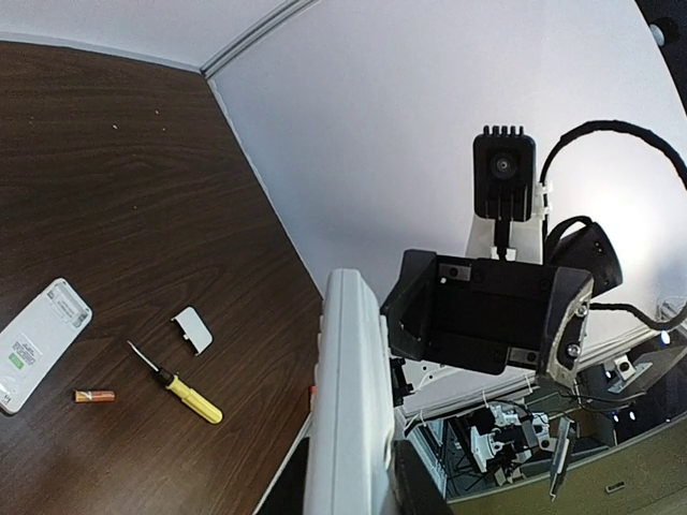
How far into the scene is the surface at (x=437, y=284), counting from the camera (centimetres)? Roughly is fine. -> About 22 cm.
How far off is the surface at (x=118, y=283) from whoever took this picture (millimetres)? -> About 352 mm.
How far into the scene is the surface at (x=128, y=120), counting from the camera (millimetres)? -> About 447 mm.
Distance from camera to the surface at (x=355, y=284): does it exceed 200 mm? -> No.
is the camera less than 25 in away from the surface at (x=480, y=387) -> No.
